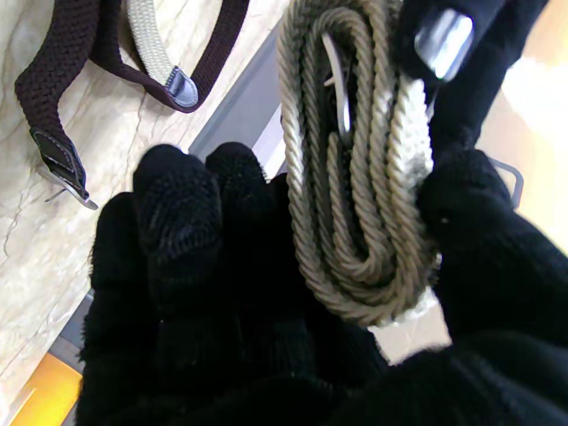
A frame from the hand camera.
the beige woven belt at x=359, y=195 depth	90mm.
less depth (the dark brown belt at x=63, y=76 vs the surface at x=226, y=34)	The dark brown belt at x=63, y=76.
farther target (the surface at x=435, y=225, the surface at x=545, y=147)	The surface at x=545, y=147.
point-to-point distance the beige woven belt at x=359, y=195–the dark brown belt at x=63, y=76	193mm.
line length the surface at x=281, y=352 to the surface at x=251, y=111	470mm.
the surface at x=281, y=352 camera range	87mm.
the surface at x=251, y=111 observed depth	510mm.
